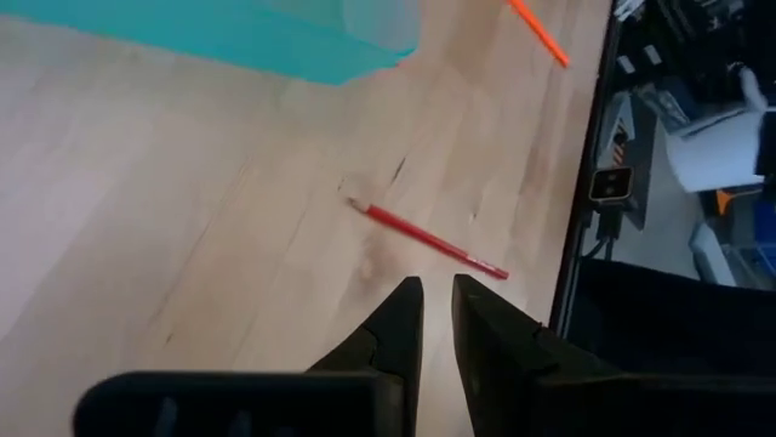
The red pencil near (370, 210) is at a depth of 28.3 cm.
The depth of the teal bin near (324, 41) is 20.7 cm.
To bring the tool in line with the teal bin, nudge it left.
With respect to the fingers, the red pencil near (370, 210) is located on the left.
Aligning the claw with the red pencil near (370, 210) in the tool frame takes 2.6 cm to the left and 3.3 cm down.
